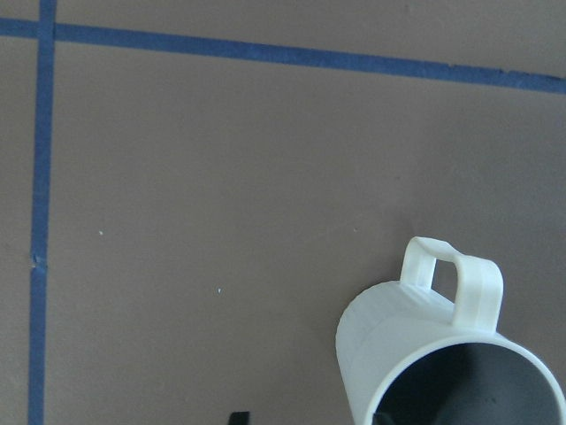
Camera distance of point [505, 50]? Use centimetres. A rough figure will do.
24 centimetres.

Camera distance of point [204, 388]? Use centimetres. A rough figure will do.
26 centimetres.

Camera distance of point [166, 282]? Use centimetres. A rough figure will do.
25 centimetres.

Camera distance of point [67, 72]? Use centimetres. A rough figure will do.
24 centimetres.

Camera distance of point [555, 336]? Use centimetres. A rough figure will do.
26 centimetres.

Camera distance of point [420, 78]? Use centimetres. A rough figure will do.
24 centimetres.

